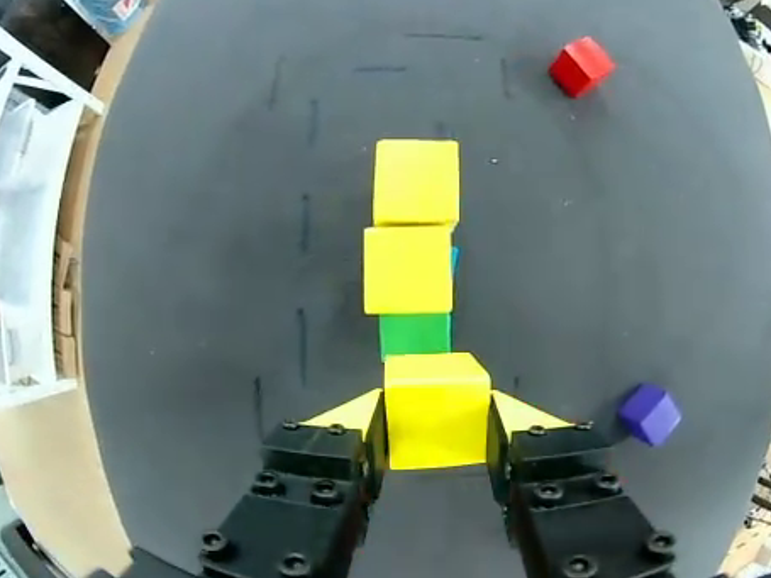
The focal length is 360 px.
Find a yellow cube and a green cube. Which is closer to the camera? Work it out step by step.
Yellow cube: at (416, 172), depth: about 12.5 cm
Green cube: at (405, 333), depth: about 14.8 cm
Compare the depths: 12.5 < 14.8
Answer: yellow cube
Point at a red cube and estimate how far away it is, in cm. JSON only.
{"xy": [582, 65], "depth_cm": 19.9}
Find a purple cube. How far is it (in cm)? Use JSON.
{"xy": [649, 412], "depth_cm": 18.6}
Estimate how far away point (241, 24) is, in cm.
21.6
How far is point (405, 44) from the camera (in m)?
0.224
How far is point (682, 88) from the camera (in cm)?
24.3
